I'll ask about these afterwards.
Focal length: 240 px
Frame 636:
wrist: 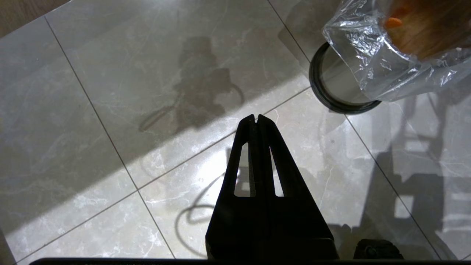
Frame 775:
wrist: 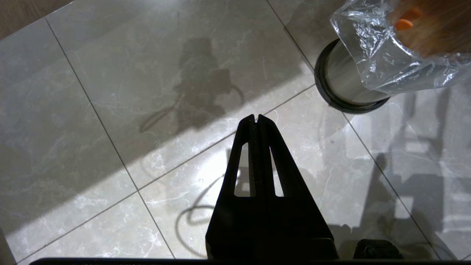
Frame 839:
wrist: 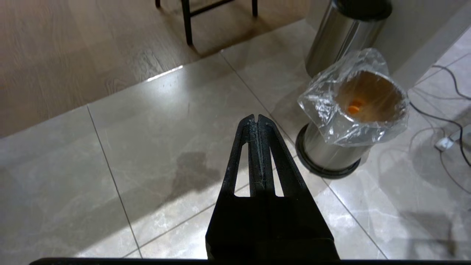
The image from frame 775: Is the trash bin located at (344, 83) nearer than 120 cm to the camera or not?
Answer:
yep
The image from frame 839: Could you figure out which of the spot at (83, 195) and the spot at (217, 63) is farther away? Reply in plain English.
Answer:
Between the spot at (83, 195) and the spot at (217, 63), the greater distance from the camera belongs to the spot at (217, 63).
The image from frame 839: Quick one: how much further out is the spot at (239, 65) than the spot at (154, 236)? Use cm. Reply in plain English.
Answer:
Seen from the camera, the spot at (239, 65) lies further off than the spot at (154, 236) by about 37.7 cm.
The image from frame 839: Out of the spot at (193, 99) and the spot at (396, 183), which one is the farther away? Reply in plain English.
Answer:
When the spot at (193, 99) and the spot at (396, 183) are compared by camera distance, the farther is the spot at (193, 99).
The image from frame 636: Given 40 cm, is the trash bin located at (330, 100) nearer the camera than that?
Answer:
nope
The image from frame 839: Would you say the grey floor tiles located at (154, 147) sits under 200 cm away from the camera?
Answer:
yep
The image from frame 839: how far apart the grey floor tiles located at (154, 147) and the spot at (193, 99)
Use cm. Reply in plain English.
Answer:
A straight line from the grey floor tiles located at (154, 147) to the spot at (193, 99) would be 25.2 cm long.
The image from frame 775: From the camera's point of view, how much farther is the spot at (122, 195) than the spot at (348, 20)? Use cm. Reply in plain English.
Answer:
The spot at (122, 195) is farther from the camera than the spot at (348, 20) by 26.4 cm.
